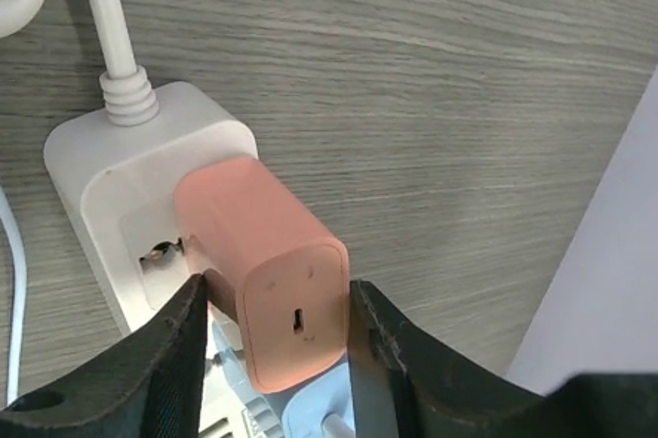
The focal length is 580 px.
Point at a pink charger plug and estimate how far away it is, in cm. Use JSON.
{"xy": [271, 262], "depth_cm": 12.2}
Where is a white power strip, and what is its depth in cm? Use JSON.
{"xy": [117, 176], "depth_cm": 13.6}
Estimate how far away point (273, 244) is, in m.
0.124
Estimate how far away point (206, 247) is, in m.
0.132
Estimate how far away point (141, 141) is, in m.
0.142
